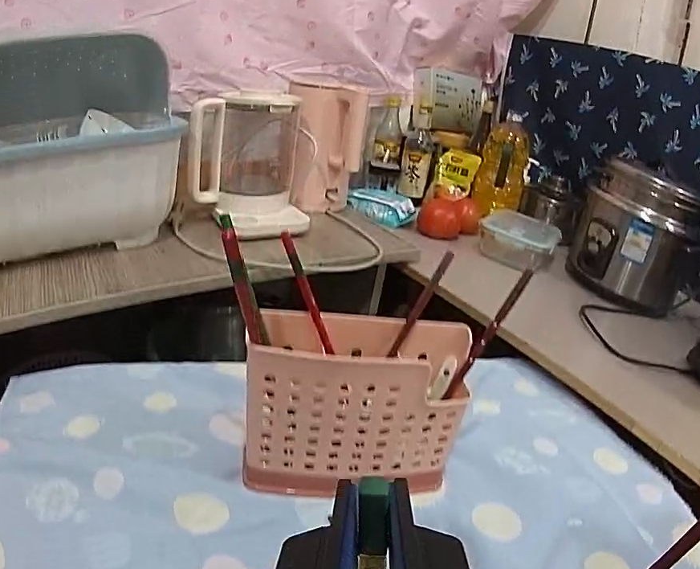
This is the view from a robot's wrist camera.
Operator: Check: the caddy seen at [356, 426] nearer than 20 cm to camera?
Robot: No.
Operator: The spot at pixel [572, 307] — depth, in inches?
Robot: Around 31.4 in.
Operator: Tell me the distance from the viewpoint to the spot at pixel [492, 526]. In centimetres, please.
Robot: Around 38.9 cm.
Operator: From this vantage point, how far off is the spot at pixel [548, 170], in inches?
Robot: Around 50.1 in.
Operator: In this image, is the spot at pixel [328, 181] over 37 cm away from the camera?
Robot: Yes.
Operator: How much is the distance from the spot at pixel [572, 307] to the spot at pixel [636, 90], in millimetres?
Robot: Around 617 mm.
